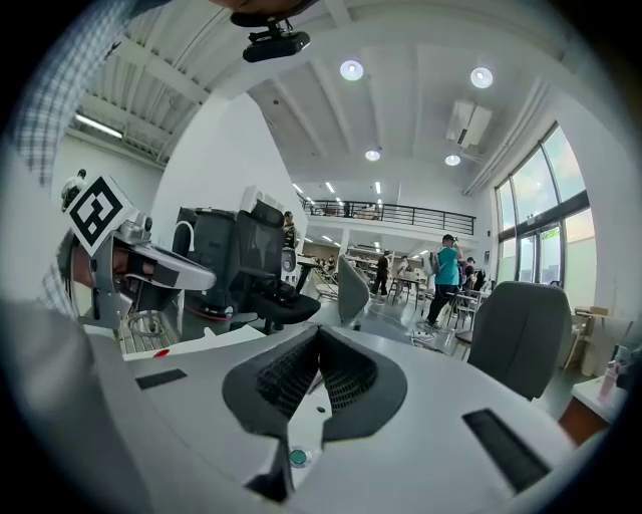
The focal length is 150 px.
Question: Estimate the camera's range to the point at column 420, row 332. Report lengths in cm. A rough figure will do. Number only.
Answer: 179

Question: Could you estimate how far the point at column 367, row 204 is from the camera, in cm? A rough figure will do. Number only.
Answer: 605

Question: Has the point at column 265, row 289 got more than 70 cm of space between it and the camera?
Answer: Yes.

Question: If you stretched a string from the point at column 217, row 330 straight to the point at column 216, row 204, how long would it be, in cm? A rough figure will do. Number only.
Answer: 198

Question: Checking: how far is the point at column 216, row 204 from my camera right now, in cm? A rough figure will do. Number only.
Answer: 211

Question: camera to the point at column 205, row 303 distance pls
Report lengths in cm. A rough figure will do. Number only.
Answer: 116

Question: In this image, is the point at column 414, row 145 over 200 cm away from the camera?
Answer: Yes.

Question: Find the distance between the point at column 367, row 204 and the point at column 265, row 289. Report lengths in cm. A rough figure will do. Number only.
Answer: 604

